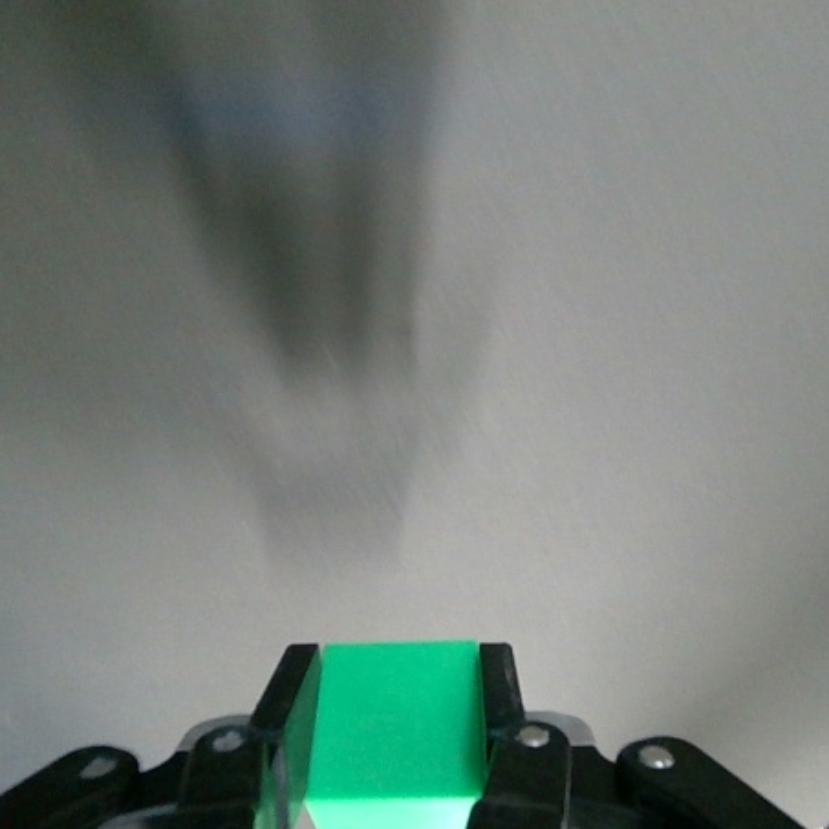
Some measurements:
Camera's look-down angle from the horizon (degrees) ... 47 deg
